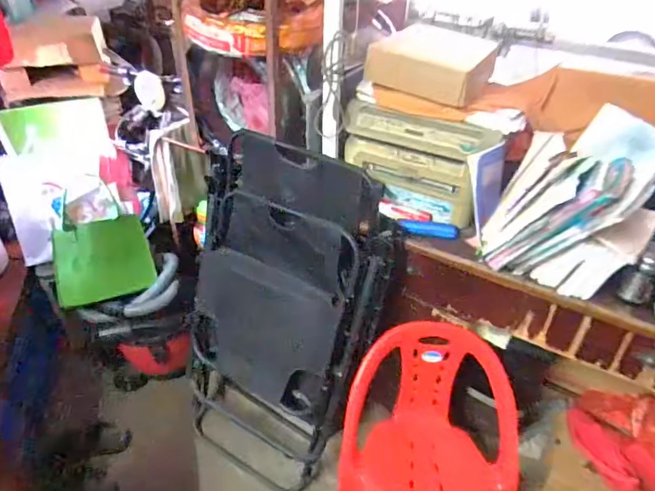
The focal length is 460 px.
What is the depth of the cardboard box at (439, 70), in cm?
125.3
